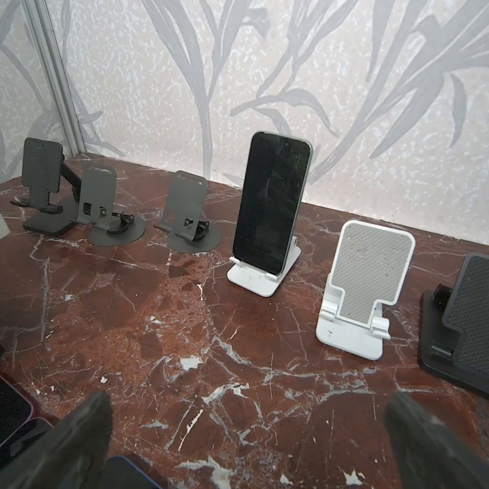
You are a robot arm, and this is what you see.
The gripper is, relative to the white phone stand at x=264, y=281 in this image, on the left.
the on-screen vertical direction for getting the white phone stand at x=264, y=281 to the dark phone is up
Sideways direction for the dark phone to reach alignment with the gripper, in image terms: left.
